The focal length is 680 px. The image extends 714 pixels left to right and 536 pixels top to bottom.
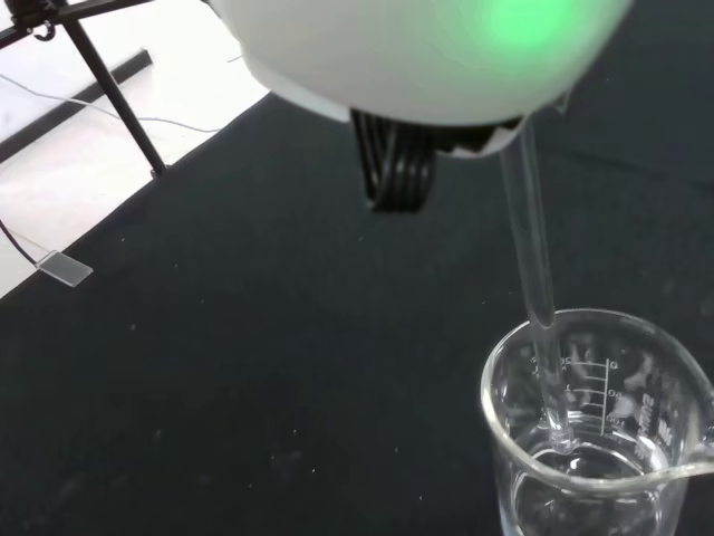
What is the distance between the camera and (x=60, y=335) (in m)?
0.423

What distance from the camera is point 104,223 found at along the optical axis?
49.7 centimetres

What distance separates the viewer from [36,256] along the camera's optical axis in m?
1.710

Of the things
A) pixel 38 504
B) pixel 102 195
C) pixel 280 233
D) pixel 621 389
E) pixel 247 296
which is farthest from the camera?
pixel 102 195

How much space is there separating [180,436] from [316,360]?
0.080m

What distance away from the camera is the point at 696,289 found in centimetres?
35.5

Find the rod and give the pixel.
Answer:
(536,290)

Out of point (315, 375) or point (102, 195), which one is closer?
point (315, 375)

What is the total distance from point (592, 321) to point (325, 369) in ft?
0.549

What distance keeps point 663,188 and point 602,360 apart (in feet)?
0.692

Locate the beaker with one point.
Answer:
(596, 424)

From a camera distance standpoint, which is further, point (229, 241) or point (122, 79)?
point (122, 79)

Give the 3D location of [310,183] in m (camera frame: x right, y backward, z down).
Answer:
(-0.035, -0.484, -0.061)

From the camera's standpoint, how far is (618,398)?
0.830 ft

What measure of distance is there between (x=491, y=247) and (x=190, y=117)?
69.52 inches

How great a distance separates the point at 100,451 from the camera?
0.355 m

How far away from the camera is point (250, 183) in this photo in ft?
1.635

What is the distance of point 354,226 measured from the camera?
1.454 ft

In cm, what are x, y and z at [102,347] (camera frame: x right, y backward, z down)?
(-15.4, -40.8, 4.7)
